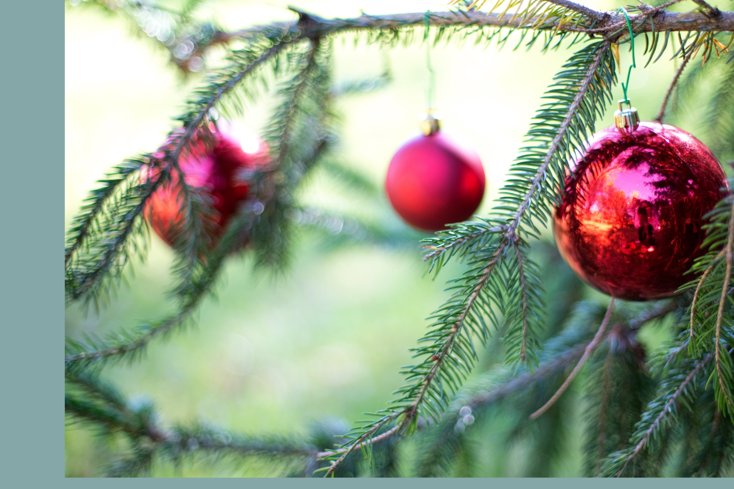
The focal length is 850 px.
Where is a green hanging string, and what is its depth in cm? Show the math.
Pixel: (428, 61)
Edge pixels: (426, 11), (429, 111)
Size in pixels = sqrt((429 - 426)**2 + (111 - 11)**2) = 100 px
Physical size ~ 5.2 cm
Distance = focal length * physical size / size in pixels = 850 * 5.2 / 100 = 44.2 cm
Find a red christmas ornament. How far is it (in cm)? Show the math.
Pixel: (637, 208)
Edge pixels: (605, 291), (670, 126)
Size in pixels = sqrt((670 - 605)**2 + (291 - 126)**2) = 177 px
Physical size ~ 6.7 cm
Distance = focal length * physical size / size in pixels = 850 * 6.7 / 177 = 32.2 cm
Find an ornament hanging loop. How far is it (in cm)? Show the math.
Pixel: (431, 112)
Edge pixels: (427, 11), (430, 135)
Size in pixels = sqrt((430 - 427)**2 + (135 - 11)**2) = 124 px
Physical size ~ 6.3 cm
Distance = focal length * physical size / size in pixels = 850 * 6.3 / 124 = 43.2 cm
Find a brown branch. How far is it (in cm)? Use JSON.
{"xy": [519, 22], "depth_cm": 34.2}
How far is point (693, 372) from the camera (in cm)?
35.2
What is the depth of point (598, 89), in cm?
32.8
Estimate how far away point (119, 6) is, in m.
0.463
